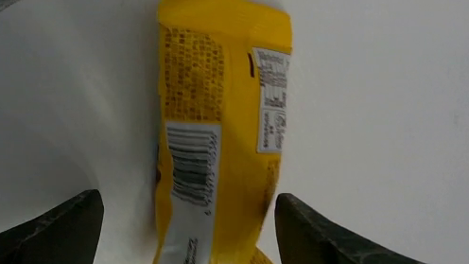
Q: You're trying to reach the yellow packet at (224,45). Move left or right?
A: Right.
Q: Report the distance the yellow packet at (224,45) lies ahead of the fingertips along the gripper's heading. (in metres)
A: About 0.030 metres.
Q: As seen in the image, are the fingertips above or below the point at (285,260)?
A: Above.
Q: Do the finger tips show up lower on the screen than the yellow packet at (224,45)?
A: Yes.
